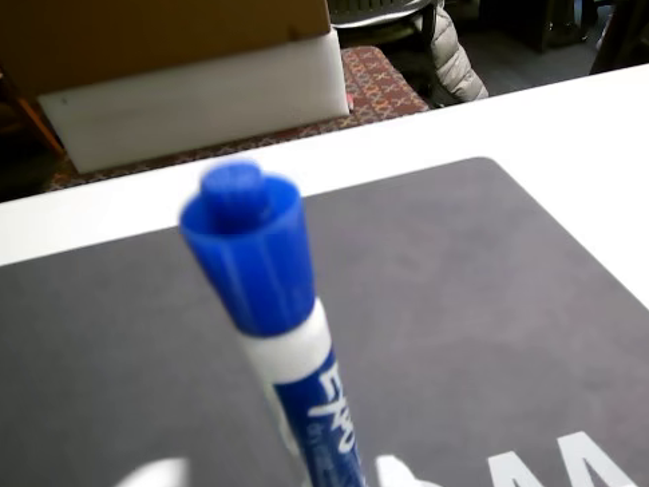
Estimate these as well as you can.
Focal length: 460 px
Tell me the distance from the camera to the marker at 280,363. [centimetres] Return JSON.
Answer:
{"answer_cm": 8.4}
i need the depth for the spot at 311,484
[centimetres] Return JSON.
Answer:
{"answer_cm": 11.3}
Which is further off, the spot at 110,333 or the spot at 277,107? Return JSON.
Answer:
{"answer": "spot at 277,107"}
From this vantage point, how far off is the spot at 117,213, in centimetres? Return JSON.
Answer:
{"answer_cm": 30.2}
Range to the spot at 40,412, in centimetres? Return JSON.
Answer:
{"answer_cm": 18.9}
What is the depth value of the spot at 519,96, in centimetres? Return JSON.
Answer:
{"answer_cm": 34.0}
